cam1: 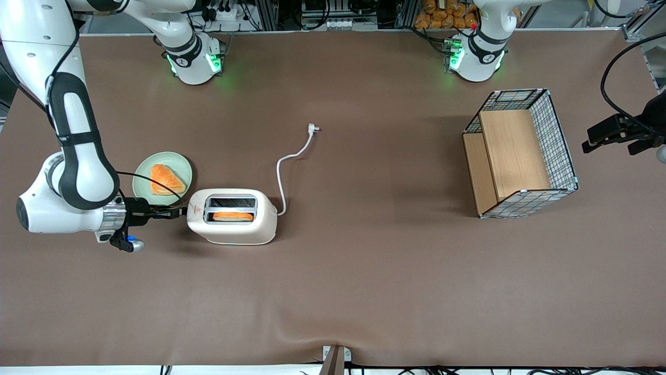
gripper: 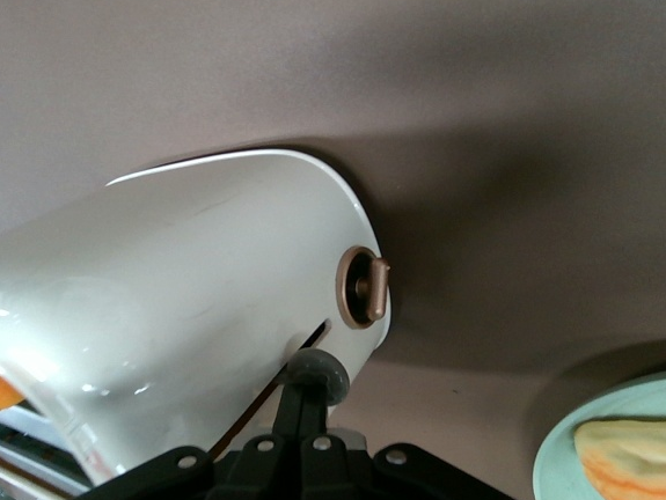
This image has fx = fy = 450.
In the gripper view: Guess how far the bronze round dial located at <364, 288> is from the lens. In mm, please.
210
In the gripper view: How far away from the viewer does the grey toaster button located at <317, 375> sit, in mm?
149
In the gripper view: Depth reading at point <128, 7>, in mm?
258
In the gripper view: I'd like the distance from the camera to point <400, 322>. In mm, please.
269
